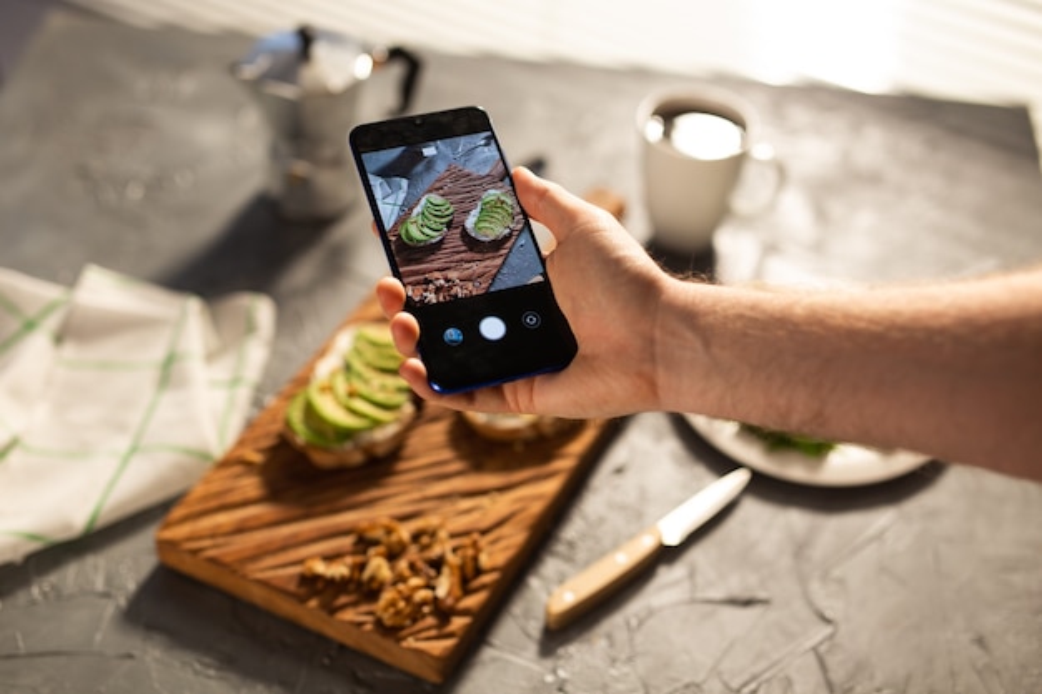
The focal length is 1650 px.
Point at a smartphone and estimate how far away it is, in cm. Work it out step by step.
Pixel: (460, 250)
Edge pixels: (406, 117), (516, 376)
Size in the image = √((516 - 406)² + (376 - 117)²) = 281 px
True size ≈ 17.0 cm
Distance from the camera = focal length · true size / size in the image = 1650 · 17.0 / 281 = 99.8 cm
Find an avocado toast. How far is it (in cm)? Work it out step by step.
Pixel: (352, 401)
Edge pixels: (320, 466), (388, 330)
Size in the image = √((388 - 320)² + (466 - 330)²) = 152 px
True size ≈ 10.1 cm
Distance from the camera = focal length · true size / size in the image = 1650 · 10.1 / 152 = 109.6 cm
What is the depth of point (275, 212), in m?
1.331
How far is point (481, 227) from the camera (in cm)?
100.9
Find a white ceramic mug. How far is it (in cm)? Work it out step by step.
Pixel: (696, 162)
Edge pixels: (683, 250), (709, 85)
Size in the image = √((709 - 683)² + (250 - 85)²) = 167 px
True size ≈ 12.5 cm
Distance from the camera = focal length · true size / size in the image = 1650 · 12.5 / 167 = 123.5 cm
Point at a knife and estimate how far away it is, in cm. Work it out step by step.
Pixel: (641, 550)
Edge pixels: (546, 618), (751, 473)
Size in the image = √((751 - 546)² + (618 - 473)²) = 251 px
True size ≈ 15.6 cm
Distance from the camera = focal length · true size / size in the image = 1650 · 15.6 / 251 = 102.5 cm
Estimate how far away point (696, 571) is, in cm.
104.6
